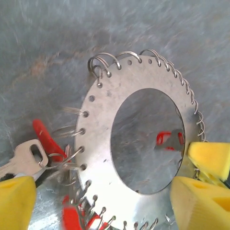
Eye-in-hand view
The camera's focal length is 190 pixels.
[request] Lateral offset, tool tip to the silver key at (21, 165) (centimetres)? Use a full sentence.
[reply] The sideways correction needed to align the end effector with the silver key at (21, 165) is 6.1 centimetres left.
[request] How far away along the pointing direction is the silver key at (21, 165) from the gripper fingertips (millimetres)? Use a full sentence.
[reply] Along the tool axis, the silver key at (21, 165) sits beyond the tool tip by 41 millimetres.
